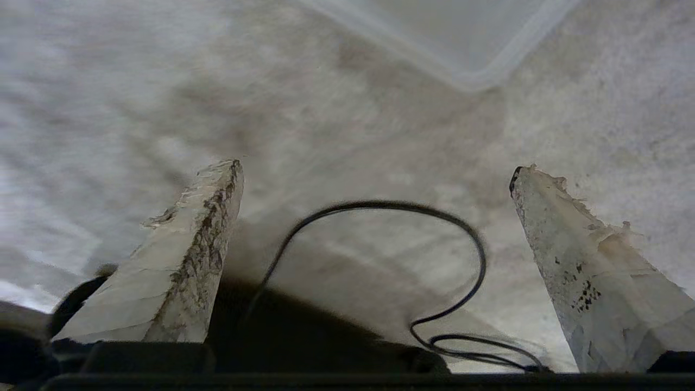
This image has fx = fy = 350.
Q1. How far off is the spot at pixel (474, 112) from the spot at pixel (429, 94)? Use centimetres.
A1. ~3.4 cm

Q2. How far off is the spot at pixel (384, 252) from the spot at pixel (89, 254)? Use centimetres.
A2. ~39.4 cm

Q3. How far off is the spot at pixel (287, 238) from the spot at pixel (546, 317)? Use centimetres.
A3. ~33.9 cm

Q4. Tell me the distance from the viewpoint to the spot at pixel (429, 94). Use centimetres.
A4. ~23.2 cm

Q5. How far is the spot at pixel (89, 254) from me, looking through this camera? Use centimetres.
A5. ~46.3 cm

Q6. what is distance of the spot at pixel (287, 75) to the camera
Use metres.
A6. ~0.233 m

